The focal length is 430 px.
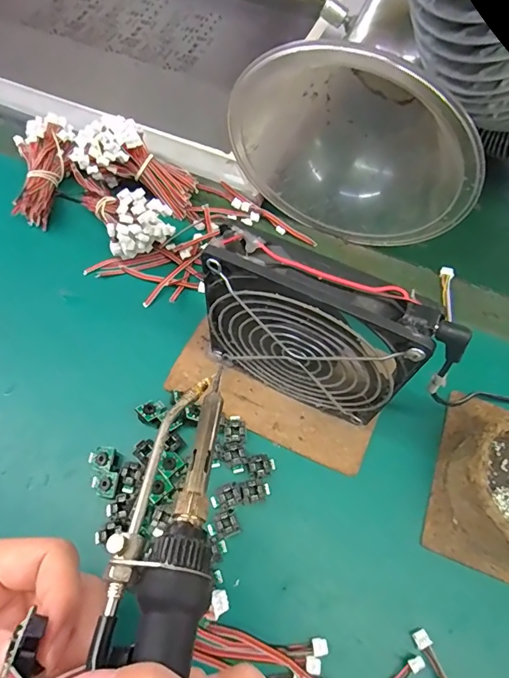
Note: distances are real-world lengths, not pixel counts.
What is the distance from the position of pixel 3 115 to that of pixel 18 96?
1.22 inches

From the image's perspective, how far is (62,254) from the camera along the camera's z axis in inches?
14.09

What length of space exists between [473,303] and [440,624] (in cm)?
23.2

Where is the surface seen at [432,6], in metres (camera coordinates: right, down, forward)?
(0.084, -0.157, 0.204)

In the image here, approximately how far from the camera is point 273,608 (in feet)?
0.808

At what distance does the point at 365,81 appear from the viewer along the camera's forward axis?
1.041ft

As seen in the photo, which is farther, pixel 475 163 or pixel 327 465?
pixel 327 465

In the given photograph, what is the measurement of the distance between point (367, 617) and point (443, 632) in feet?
0.145

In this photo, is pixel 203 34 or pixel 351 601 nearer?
pixel 351 601

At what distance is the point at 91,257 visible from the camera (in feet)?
1.156

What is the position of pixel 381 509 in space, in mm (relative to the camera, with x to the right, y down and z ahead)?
(80, 108, 273)

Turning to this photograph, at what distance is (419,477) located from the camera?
28.3cm

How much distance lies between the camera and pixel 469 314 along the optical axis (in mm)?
347

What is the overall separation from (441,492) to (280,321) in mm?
158

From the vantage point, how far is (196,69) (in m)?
0.494

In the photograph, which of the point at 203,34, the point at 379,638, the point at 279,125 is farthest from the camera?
the point at 203,34

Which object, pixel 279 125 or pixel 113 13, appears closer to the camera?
pixel 279 125

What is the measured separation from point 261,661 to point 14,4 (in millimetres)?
748

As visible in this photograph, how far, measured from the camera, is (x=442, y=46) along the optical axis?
0.224 m

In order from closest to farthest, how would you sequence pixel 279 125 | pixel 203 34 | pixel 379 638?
1. pixel 379 638
2. pixel 279 125
3. pixel 203 34

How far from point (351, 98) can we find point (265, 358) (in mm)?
230

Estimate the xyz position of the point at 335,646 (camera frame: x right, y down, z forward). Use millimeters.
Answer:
(44, 168, 237)

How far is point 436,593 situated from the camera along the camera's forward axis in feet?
0.832
